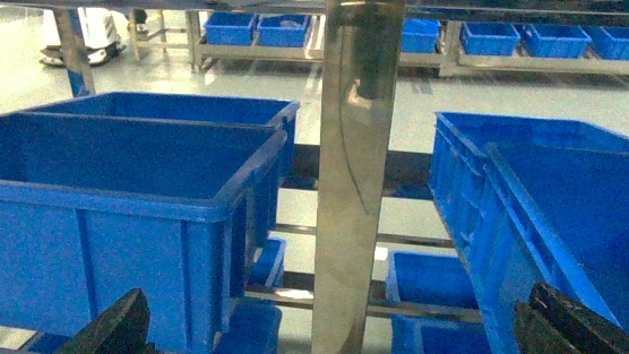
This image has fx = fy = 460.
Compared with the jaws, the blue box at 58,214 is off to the left.
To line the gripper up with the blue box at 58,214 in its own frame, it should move 23 centimetres to the left and 16 centimetres down.
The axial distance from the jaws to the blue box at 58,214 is 27 centimetres.
